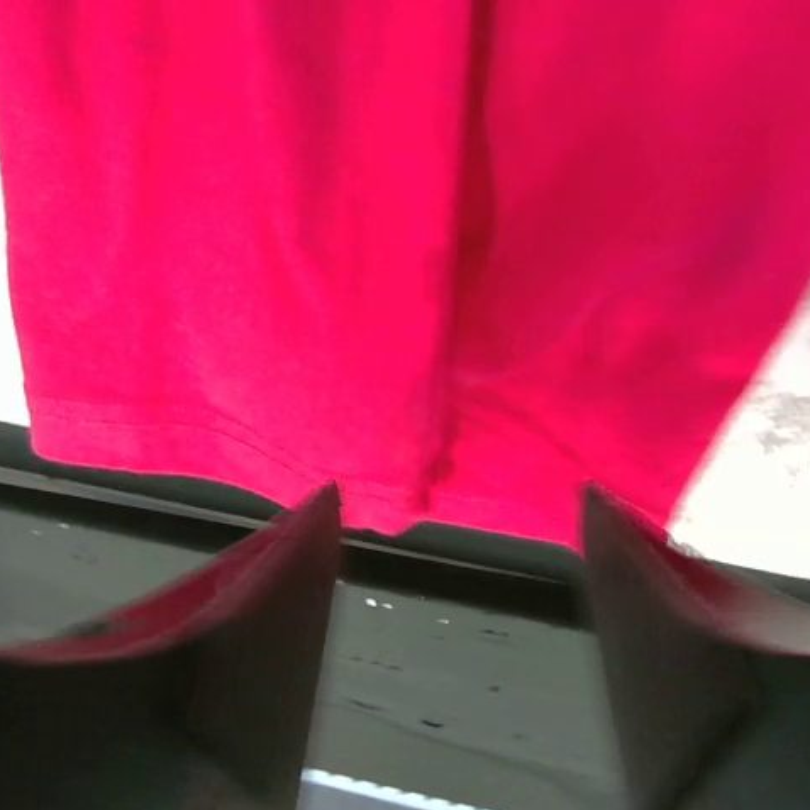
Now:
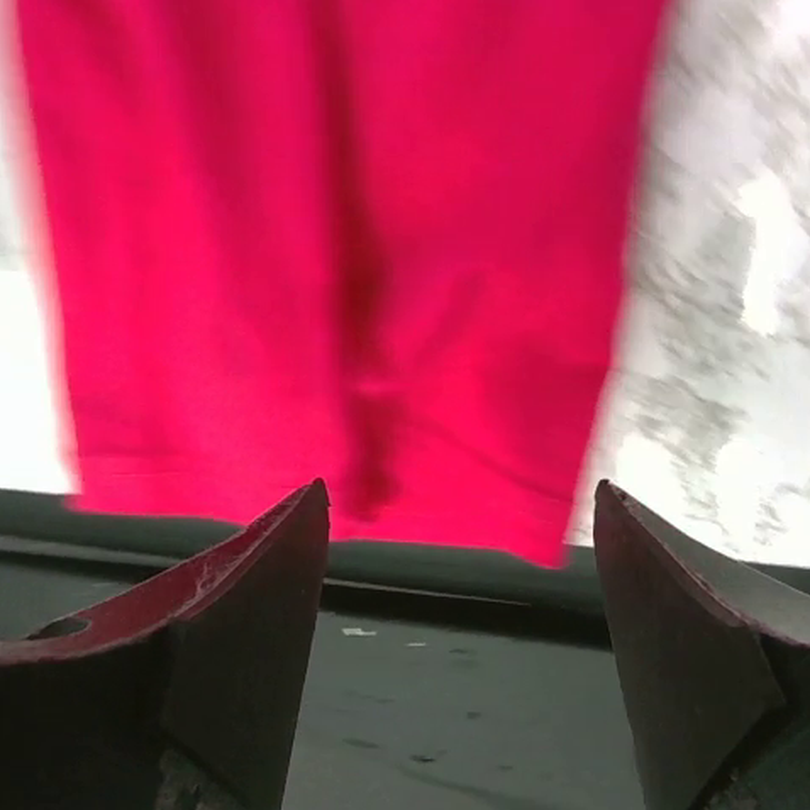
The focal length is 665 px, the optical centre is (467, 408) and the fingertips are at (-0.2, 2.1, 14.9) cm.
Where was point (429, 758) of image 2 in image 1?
[439, 723]
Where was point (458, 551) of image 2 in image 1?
[516, 540]
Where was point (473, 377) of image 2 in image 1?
[587, 371]
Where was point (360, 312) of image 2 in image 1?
[463, 280]
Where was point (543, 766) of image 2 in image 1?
[560, 738]
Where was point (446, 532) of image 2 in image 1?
[512, 525]
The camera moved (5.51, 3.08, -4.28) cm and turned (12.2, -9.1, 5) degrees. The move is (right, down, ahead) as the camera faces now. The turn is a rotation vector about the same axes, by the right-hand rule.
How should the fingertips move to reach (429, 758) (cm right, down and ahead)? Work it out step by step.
Same point in image 1: (439, 723)
Lens distortion: small
With the camera's turn undone = (439, 723) rotated by (-12.2, 9.1, -5) degrees = (588, 920)
Parallax in y = 920 − 758 = 162 px
Pixels from centre = 920 − 408 = 512 px
Depth = (focal length × move down − pixels from centre × move ahead) ÷ parallax = (665 × 3.08 − 512 × (-4.28)) ÷ 162 = (2048.2 − (-2191.36)) ÷ 162 = 4239.56 ÷ 162 = 26.2 cm
Right of the camera = (x − centre x) × depth ÷ focal length = (429 − 467) × 26.2 ÷ 665 = -1.5 cm
Down from the camera = (y − centre y) × depth ÷ focal length = (758 − 408) × 26.2 ÷ 665 = 13.8 cm
From the fingertips = (right, down, depth) − fingertips = (-1.5, 13.8, 26.2) − (-0.2, 2.1, 14.9) = (-1.3, 11.7, 11.3) cm
Between the fingers? no
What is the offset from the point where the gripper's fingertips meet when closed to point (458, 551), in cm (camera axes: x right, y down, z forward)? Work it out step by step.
Same point in image 1: (516, 540)
Lens distortion: small
With the camera's turn undone = (516, 540) rotated by (-12.2, 9.1, -5) degrees = (651, 692)
Parallax in x = 651 − 458 = 193 px
Pixels from centre = 651 − 467 = 184 px
Depth = (focal length × move right − pixels from centre × move ahead) ÷ parallax = (665 × 5.51 − 184 × (-4.28)) ÷ 193 = (3664.15 − (-787.52)) ÷ 193 = 4451.67 ÷ 193 = 23.1 cm
Right of the camera = (x − centre x) × depth ÷ focal length = (458 − 467) × 23.1 ÷ 665 = -0.3 cm
Down from the camera = (y − centre y) × depth ÷ focal length = (551 − 408) × 23.1 ÷ 665 = 5.0 cm
From the fingertips = (right, down, depth) − fingertips = (-0.3, 5.0, 23.1) − (-0.2, 2.1, 14.9) = (-0.1, 2.9, 8.2) cm
Between the fingers? no
